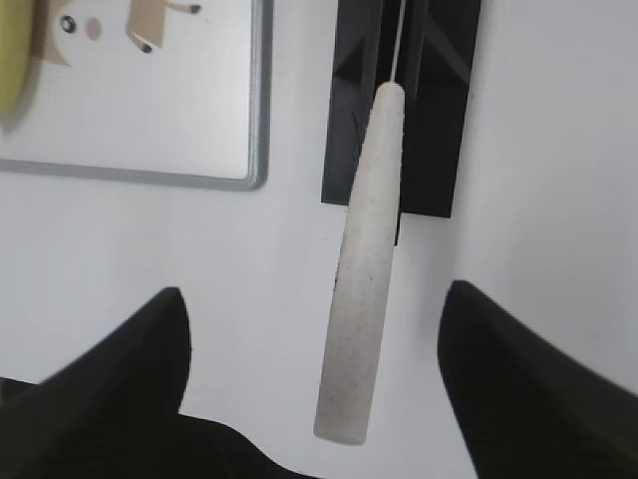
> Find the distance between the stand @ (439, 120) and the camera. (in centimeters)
roughly 28.2 centimeters
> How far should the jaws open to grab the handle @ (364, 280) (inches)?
roughly 0.7 inches
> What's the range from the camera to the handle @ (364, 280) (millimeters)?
roughly 166 millimeters
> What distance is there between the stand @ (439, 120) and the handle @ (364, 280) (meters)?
roughly 0.150 meters
